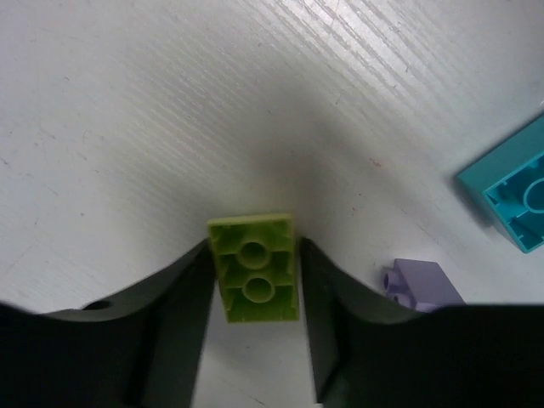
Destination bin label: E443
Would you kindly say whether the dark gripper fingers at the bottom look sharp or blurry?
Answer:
The gripper fingers look blurry.
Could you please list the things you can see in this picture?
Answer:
Lime-yellow brick, teal brick, purple brick, dark gripper fingers, pale surface
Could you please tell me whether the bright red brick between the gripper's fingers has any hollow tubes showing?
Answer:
The brick between the fingers is actually lime-yellow rather than red, and it does show hollow round tubes.
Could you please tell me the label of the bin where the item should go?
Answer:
The item should go to the bin labelled E443.
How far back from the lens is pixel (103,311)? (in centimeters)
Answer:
6.8
